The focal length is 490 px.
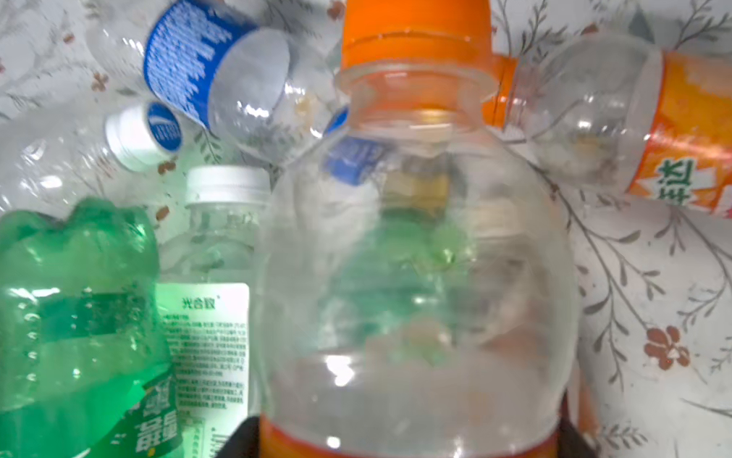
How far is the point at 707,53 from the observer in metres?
0.21

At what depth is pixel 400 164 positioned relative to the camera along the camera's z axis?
0.267ft

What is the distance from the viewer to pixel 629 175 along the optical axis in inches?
7.03

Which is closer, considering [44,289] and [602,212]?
[44,289]

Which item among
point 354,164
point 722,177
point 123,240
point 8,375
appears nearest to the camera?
point 354,164

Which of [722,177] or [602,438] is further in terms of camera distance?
[602,438]

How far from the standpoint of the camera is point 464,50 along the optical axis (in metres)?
0.09

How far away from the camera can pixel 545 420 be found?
79mm

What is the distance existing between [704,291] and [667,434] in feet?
0.20

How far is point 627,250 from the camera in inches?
8.65

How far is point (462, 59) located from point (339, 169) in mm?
30

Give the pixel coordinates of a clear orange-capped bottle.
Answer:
(416, 232)

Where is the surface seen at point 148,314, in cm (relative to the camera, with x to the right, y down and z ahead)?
(-9.1, 3.3, 22.3)

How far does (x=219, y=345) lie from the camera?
9.16 inches

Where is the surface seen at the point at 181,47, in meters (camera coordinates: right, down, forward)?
(-0.083, -0.079, 0.224)

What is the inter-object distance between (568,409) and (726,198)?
0.341 feet

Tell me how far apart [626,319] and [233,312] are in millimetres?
178

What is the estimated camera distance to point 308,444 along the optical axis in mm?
77
